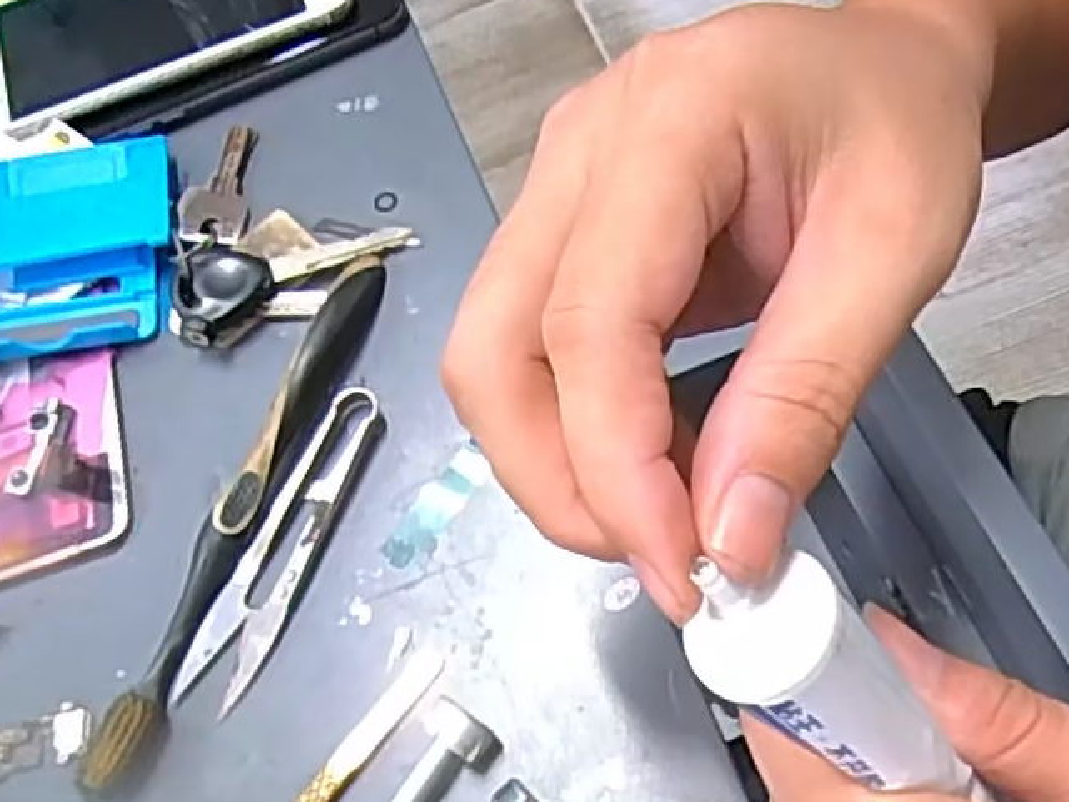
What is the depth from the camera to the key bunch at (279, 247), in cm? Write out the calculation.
Edge pixels: (228, 130), (414, 246)
Real size parallel to the image plane ≈ 7.8 cm
Size in the image = sqrt((414 - 228)^2 + (246 - 130)^2) = 219 px
Focal length ≈ 1080 px
Depth = focal length * real size / size in the image = 1080 * 7.8 / 219 = 38.5 cm
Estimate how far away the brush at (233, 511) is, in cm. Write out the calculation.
Edge pixels: (373, 257), (93, 801)
Real size parallel to the image plane ≈ 19.0 cm
Size in the image = sqrt((373 - 93)^2 + (801 - 257)^2) = 612 px
Depth = focal length * real size / size in the image = 1080 * 19.0 / 612 = 33.5 cm
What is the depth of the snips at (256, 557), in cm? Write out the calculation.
Edge pixels: (363, 387), (174, 705)
Real size parallel to the image plane ≈ 11.3 cm
Size in the image = sqrt((363 - 174)^2 + (705 - 387)^2) = 370 px
Depth = focal length * real size / size in the image = 1080 * 11.3 / 370 = 33.0 cm
